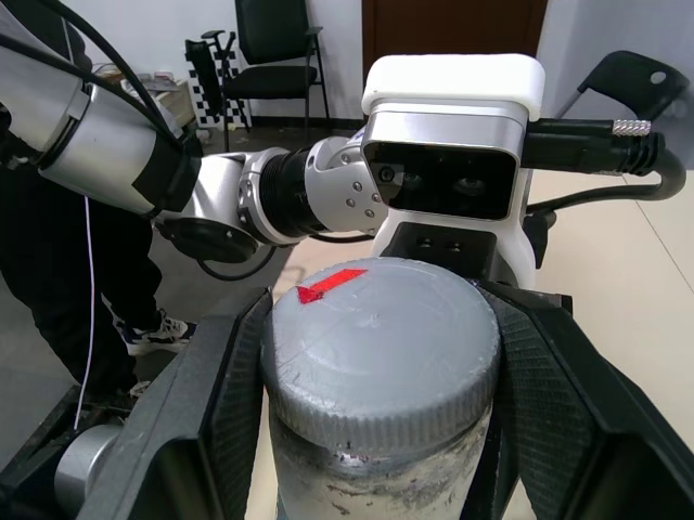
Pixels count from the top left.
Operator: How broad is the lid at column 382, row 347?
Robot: Roughly 43 mm
